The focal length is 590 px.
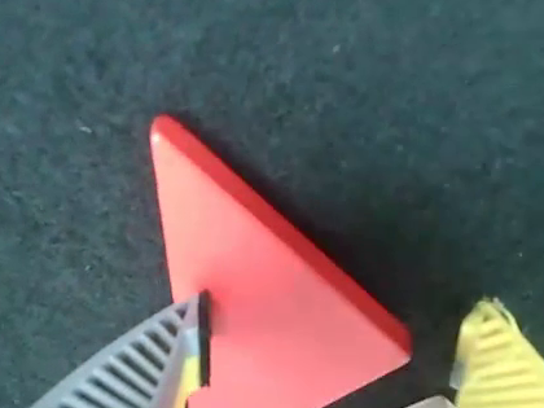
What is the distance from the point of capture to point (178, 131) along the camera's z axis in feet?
0.34

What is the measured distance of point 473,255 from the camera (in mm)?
114

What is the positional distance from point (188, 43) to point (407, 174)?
0.145 ft

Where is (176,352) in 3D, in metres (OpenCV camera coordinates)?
(-0.017, 0.027, 0.104)

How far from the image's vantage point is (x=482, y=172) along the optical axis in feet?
0.34

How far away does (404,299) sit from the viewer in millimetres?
121

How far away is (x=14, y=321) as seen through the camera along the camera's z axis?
0.437 feet

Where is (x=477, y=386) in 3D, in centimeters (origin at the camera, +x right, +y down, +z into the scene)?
(3.3, 3.0, 9.8)

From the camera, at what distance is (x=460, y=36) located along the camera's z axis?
0.09 meters

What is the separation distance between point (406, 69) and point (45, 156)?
0.218 feet

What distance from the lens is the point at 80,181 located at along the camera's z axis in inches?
4.42

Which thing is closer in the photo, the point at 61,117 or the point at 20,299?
the point at 61,117

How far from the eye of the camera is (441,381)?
13.2cm

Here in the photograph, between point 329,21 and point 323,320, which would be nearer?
point 329,21

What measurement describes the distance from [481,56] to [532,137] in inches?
0.68

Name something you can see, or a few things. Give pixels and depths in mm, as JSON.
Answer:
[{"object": "red triangle", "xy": [259, 301], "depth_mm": 115}]

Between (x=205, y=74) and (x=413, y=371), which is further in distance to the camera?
(x=413, y=371)

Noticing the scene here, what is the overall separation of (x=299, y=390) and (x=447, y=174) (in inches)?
2.20
